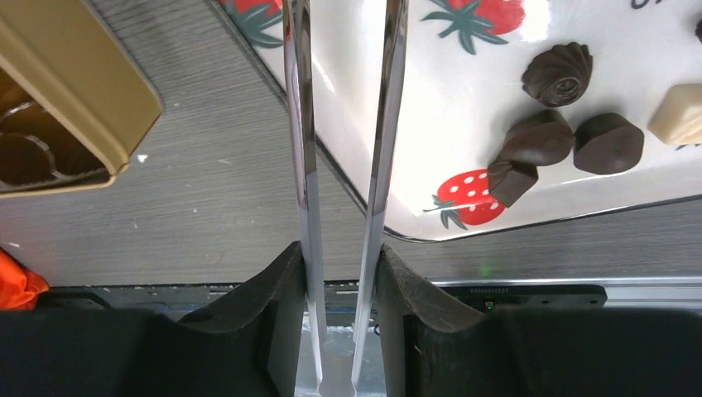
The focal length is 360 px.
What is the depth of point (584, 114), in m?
0.185
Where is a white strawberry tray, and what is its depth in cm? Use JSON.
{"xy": [466, 99], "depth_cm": 18.9}
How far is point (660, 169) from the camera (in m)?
0.204
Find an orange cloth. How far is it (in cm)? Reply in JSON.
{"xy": [22, 284], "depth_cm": 45.1}
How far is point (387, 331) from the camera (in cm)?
10.6
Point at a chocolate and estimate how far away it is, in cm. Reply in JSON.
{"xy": [608, 136], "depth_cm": 17.4}
